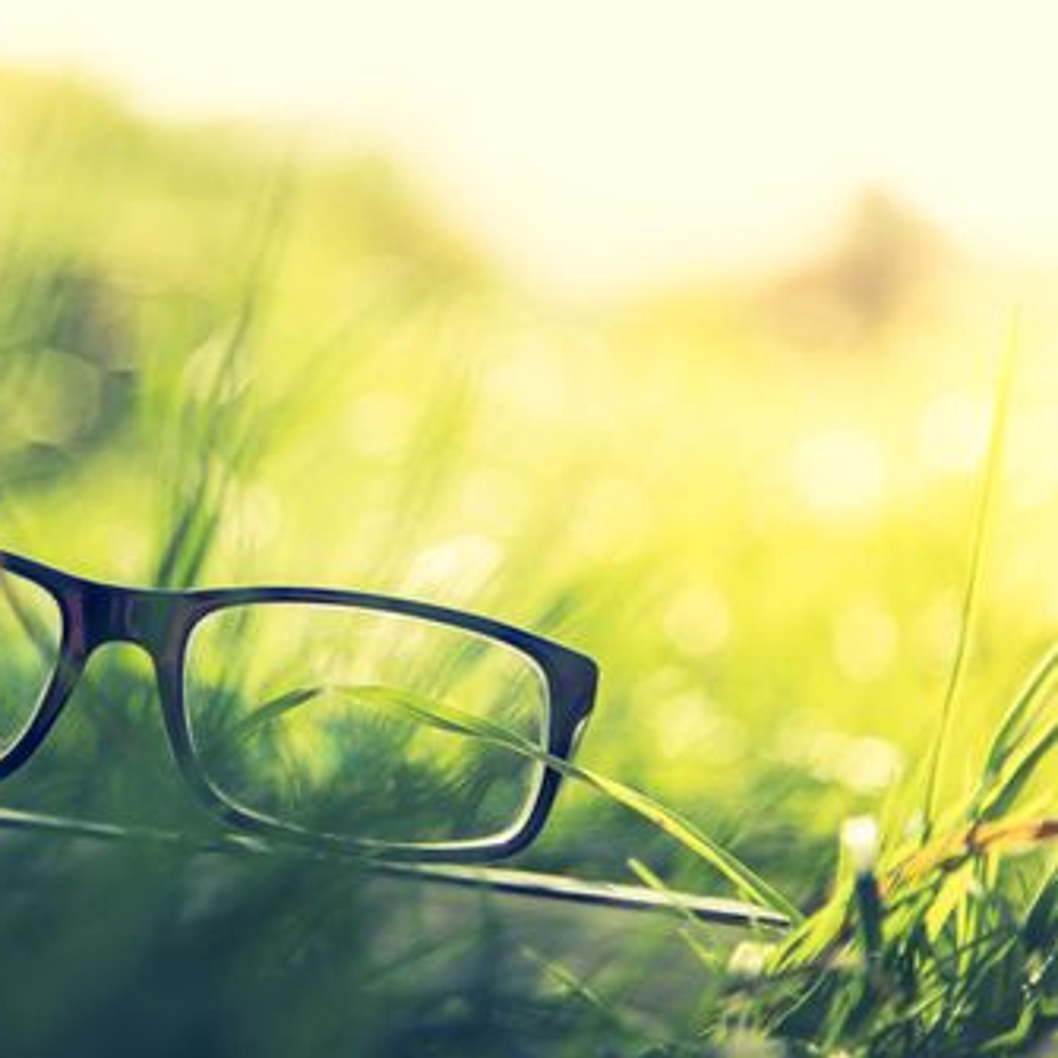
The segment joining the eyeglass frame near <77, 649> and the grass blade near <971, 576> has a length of 0.119m.
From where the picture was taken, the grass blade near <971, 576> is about 0.361m away.
